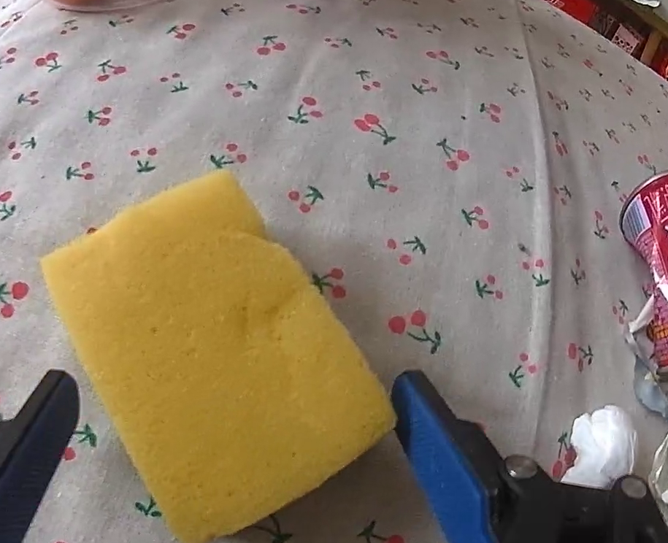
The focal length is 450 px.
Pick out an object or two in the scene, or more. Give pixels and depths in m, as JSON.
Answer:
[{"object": "cherry-print tablecloth", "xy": [325, 106], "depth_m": 0.183}, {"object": "yellow sponge", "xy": [212, 351], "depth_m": 0.100}]

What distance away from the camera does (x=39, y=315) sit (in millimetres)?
120

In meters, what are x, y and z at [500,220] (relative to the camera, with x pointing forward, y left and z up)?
(0.176, -0.070, 0.020)

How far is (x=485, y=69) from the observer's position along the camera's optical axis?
0.729 ft

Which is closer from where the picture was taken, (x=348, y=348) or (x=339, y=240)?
(x=348, y=348)

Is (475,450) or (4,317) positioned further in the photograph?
(4,317)

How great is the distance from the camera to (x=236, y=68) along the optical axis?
0.606ft

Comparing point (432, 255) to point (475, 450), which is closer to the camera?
point (475, 450)

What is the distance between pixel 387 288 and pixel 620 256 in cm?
13.5

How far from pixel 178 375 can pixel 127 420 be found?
0.016 metres

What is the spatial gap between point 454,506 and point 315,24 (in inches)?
8.67

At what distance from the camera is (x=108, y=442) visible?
0.111m

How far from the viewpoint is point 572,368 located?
15.7 cm

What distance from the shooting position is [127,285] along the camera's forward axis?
0.330 feet

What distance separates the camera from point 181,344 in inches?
3.89

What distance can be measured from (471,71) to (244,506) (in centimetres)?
22.5

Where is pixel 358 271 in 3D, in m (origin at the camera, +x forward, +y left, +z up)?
(0.152, -0.008, 0.000)

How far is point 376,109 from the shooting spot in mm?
188
